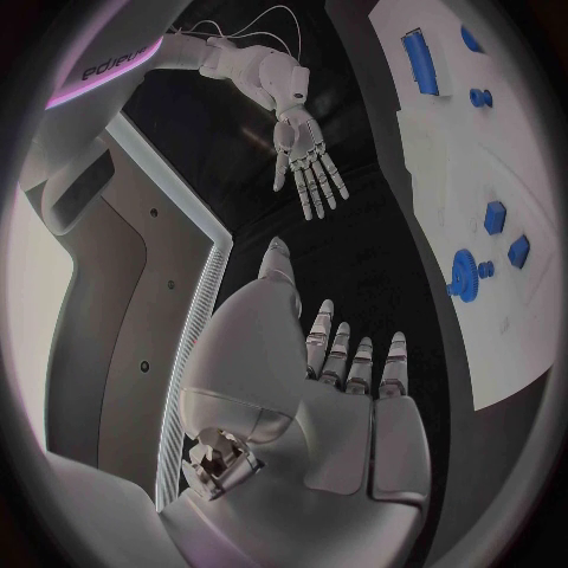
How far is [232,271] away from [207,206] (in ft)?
2.144

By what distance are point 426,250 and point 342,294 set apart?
48.0 centimetres

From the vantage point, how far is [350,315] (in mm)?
686

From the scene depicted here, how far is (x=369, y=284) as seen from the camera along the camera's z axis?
2.253 feet

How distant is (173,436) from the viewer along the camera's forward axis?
865 millimetres

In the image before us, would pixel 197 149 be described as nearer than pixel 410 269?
No

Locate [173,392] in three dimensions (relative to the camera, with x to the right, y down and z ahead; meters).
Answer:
(-0.932, 0.719, 1.002)

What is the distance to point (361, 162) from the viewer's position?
1098mm

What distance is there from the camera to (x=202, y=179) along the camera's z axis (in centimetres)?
127.8

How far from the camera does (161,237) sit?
3.653 feet

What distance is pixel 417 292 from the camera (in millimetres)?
516

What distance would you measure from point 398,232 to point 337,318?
493 millimetres

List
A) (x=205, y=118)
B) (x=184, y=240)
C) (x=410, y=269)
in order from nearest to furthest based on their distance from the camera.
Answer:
1. (x=410, y=269)
2. (x=205, y=118)
3. (x=184, y=240)

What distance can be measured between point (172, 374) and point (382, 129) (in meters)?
1.795

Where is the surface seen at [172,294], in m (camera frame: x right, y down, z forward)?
(-0.993, 0.070, 1.177)

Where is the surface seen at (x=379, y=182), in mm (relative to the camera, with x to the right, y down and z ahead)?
(658, -571, 911)

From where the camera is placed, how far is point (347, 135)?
962 millimetres

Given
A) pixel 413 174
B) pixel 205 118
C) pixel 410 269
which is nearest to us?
pixel 413 174

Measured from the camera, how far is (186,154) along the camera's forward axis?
107.3 centimetres

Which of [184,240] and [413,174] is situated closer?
[413,174]

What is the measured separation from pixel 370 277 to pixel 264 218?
1.195 metres

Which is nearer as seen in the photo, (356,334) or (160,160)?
(356,334)

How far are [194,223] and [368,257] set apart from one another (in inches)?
60.00
